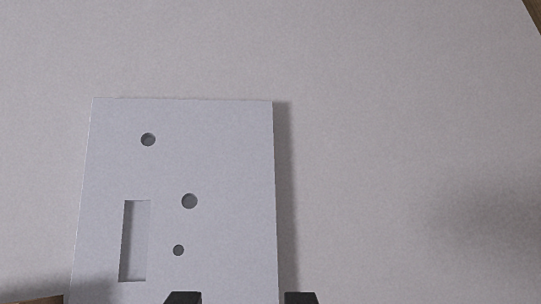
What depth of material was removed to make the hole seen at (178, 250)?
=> approx. 0.007 meters
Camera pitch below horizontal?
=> approx. 72°
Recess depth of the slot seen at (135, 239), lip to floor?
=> approx. 0.005 meters
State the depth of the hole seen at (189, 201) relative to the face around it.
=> approx. 0.009 meters
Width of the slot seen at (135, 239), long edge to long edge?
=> approx. 0.015 meters
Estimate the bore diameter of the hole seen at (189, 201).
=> approx. 0.010 meters
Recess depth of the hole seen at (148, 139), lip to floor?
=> approx. 0.009 meters
